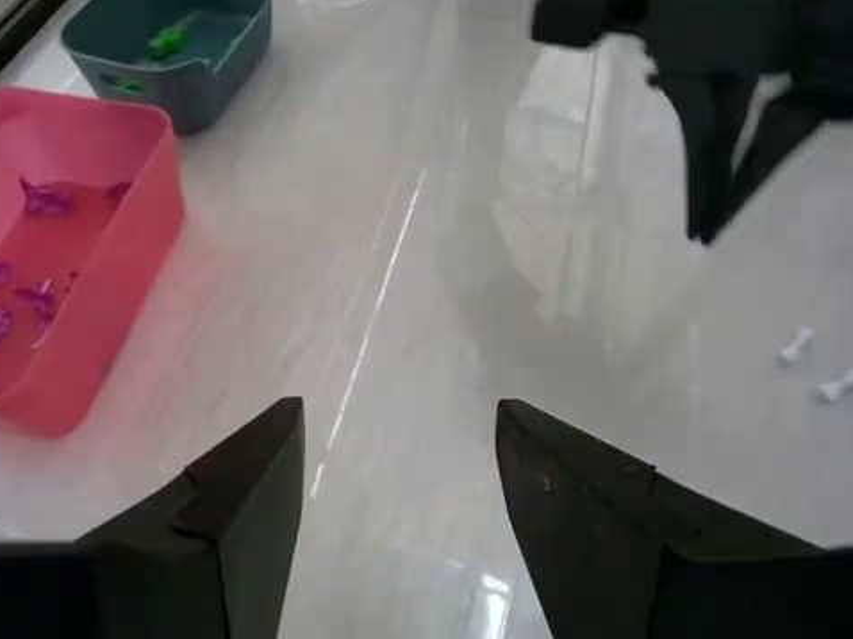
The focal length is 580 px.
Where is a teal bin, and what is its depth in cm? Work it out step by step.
Position in the image: (168, 50)
Edge pixels: (77, 66), (256, 66)
Span in pixels = 256 − 77 = 179 px
Actual span ≈ 12.4 cm
Depth = focal length × actual span / span in pixels = 580 × 12.4 / 179 = 40.2 cm
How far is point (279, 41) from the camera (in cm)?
45.6
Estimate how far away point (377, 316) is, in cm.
32.3
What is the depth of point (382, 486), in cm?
27.4
